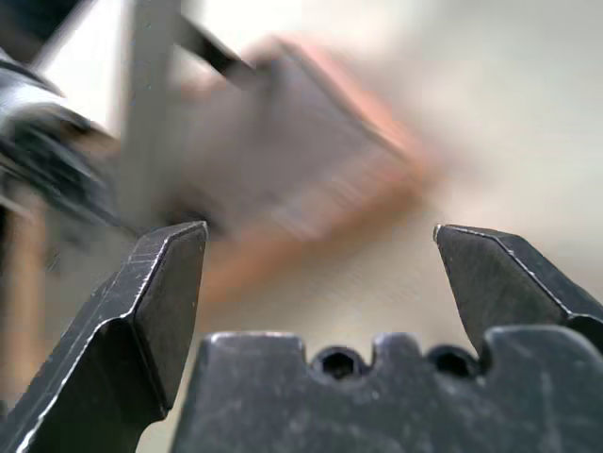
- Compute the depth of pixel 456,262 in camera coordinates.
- 95 millimetres
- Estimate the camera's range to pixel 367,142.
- 154 millimetres
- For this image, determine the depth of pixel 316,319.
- 144 millimetres
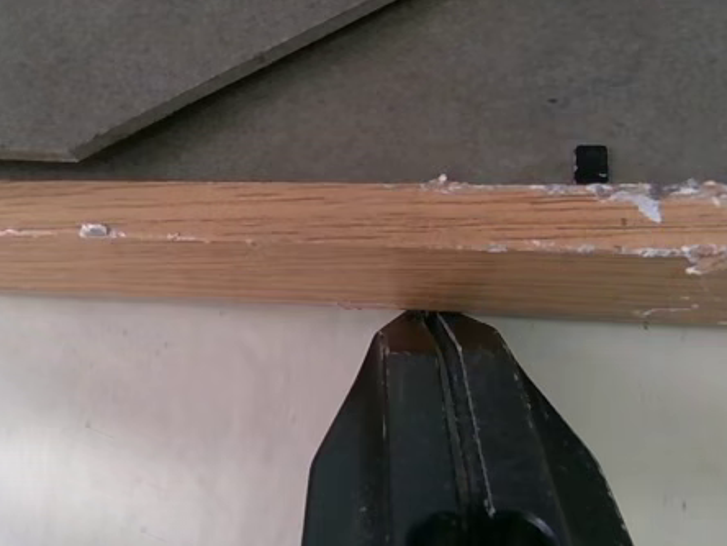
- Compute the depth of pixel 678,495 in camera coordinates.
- 90 millimetres
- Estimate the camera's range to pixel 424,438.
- 63 millimetres
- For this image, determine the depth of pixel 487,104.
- 98 millimetres
